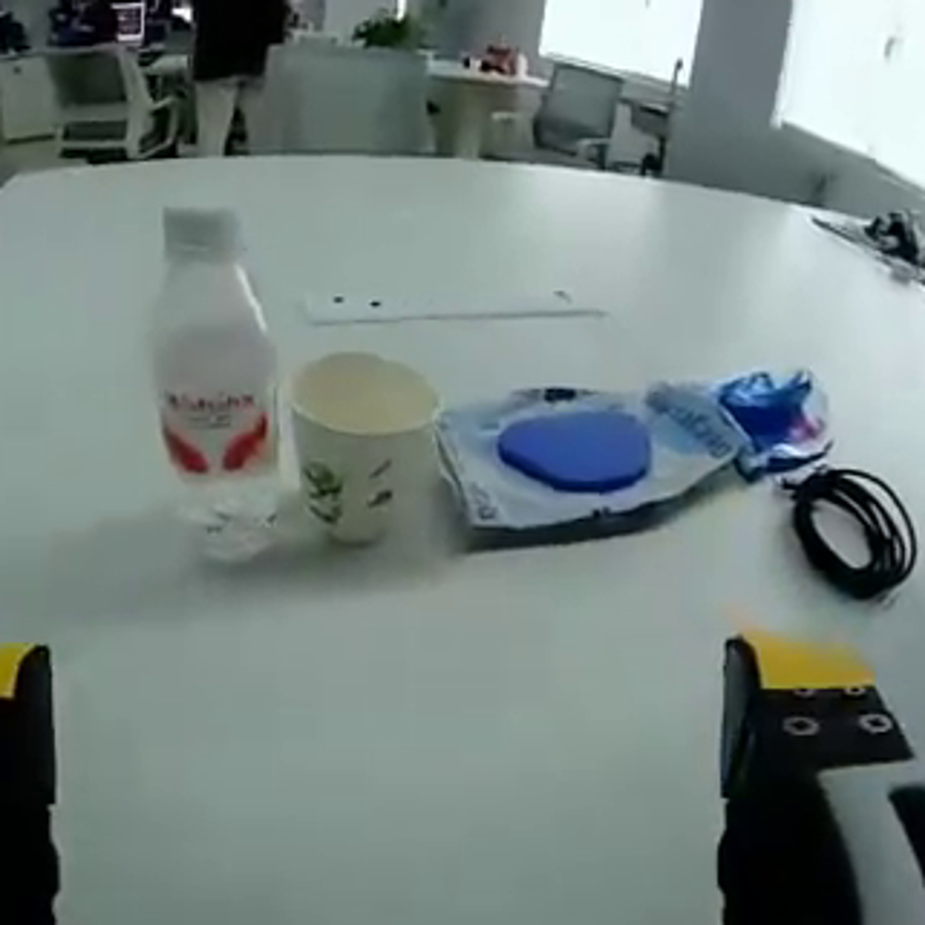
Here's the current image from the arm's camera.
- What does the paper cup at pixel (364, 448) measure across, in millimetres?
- Around 64 mm across.
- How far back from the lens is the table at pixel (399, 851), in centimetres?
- Around 18.0 cm.
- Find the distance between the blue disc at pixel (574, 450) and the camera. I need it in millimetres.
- That's 369 mm.
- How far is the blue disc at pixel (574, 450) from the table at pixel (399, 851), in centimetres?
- My estimate is 25.8 cm.
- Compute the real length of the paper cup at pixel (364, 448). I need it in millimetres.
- Approximately 99 mm.
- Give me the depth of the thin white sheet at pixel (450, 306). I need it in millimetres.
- Its depth is about 555 mm.
